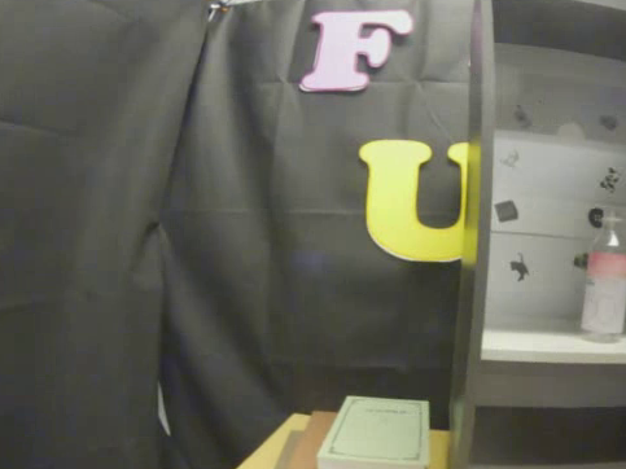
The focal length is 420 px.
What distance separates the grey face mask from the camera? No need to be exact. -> The camera can't see the grey face mask from here.
Which object has the greater depth, point column 538, row 92 or point column 465, row 14? -> Point column 465, row 14
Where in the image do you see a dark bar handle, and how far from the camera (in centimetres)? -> I can't tell, because I don't see any dark bar handle.
